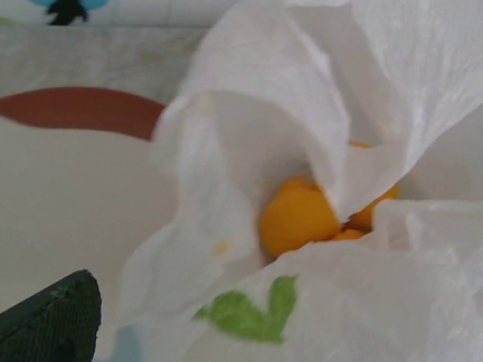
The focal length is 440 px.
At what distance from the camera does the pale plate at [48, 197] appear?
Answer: 13.1 in
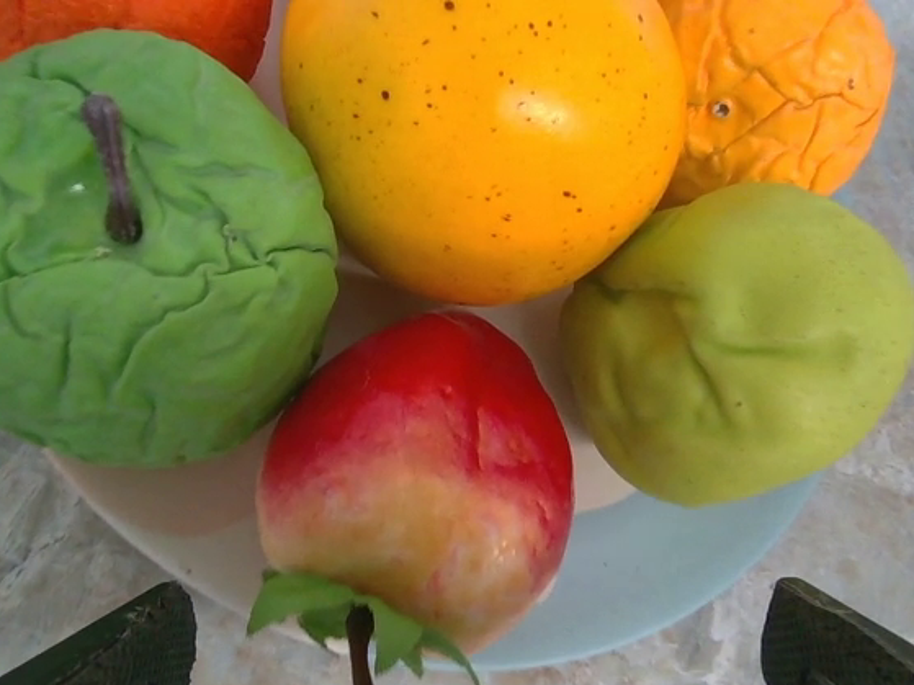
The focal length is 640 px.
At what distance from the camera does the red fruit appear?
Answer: 4.1 in
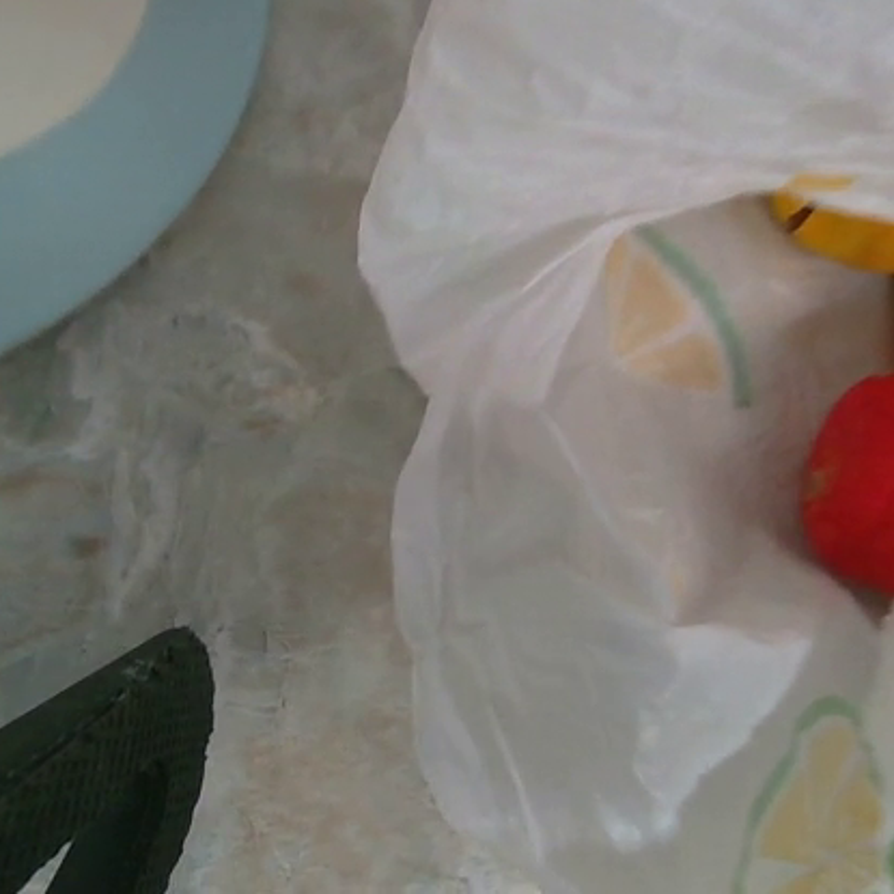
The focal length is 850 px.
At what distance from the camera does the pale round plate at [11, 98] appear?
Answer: 6.9 in
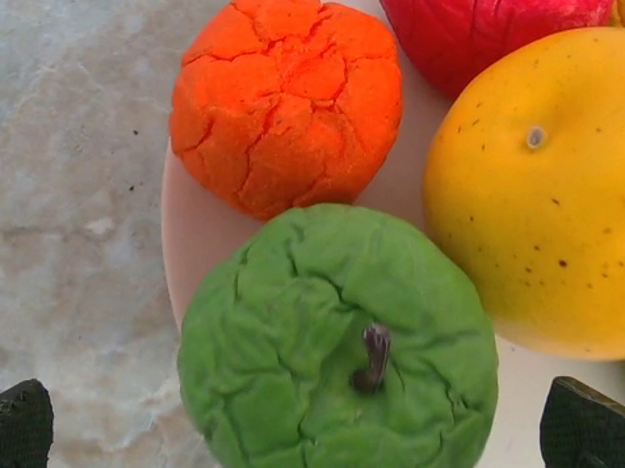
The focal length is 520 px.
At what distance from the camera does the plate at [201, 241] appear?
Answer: 6.1 in
